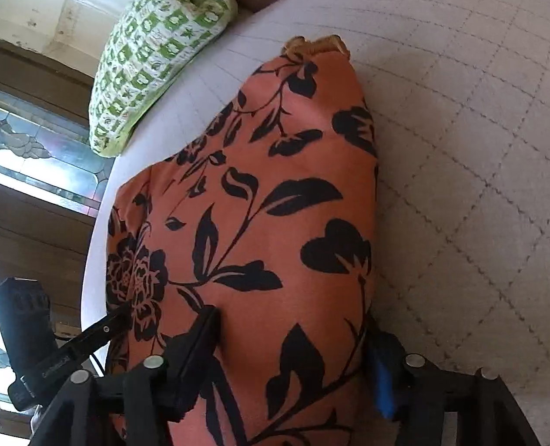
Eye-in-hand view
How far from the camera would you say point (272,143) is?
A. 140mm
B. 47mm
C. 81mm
A.
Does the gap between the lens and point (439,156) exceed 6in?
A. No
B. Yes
A.
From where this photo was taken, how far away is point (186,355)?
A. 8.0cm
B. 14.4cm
A.
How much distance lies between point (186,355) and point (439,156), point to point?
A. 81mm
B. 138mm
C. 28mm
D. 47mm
B.
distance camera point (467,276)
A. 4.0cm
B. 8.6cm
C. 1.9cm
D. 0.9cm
B.
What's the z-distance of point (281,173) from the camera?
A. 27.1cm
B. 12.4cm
B.
